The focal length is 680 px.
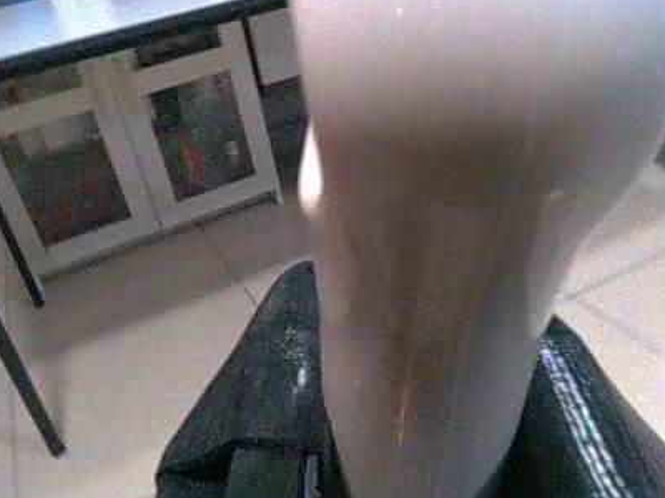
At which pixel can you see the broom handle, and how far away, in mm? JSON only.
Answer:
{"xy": [463, 183], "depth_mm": 48}

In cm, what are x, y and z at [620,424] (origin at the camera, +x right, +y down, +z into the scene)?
(2.7, 1.6, 6.2)

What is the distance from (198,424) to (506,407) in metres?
0.030

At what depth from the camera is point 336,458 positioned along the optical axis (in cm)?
6.4

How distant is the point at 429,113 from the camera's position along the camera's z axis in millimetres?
46

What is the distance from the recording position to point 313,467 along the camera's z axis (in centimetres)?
5.9

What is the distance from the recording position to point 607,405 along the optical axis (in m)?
0.064

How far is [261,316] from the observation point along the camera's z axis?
0.074m

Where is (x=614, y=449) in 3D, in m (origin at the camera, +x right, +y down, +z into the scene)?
(0.025, 0.018, 0.060)

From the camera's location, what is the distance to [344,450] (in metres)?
0.063

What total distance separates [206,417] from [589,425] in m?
0.036

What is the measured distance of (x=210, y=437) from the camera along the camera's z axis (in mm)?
63

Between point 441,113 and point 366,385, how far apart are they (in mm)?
24

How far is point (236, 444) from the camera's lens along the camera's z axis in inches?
2.36
